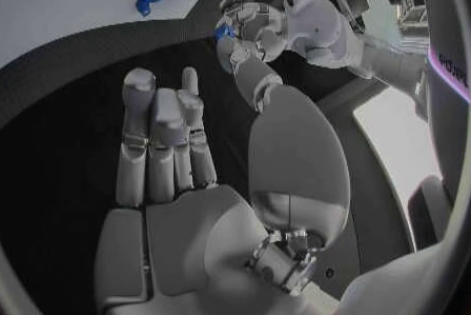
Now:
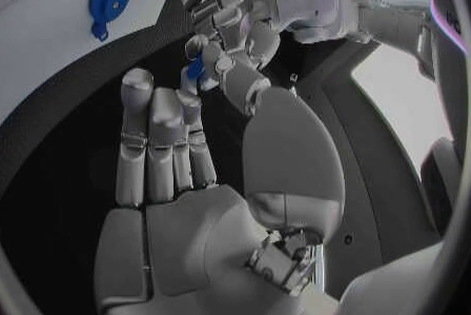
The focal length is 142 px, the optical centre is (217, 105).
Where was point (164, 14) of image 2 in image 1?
[194, 12]
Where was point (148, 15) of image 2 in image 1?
[183, 8]
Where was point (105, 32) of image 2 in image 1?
[148, 9]
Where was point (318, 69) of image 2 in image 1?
[323, 101]
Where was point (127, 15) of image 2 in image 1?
[167, 2]
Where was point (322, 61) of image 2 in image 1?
[328, 95]
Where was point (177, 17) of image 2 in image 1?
[202, 18]
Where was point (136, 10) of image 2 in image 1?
[174, 0]
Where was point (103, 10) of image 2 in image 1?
out of view
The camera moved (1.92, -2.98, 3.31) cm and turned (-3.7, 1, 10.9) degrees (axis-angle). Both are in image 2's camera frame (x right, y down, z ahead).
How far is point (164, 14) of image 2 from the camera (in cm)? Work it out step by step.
Same point in image 1: (194, 12)
Lens distortion: too large to triangulate
Depth ≈ 30.9 cm
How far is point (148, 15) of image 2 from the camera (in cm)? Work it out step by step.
Same point in image 1: (183, 8)
Lens distortion: too large to triangulate
Depth ≈ 25.0 cm
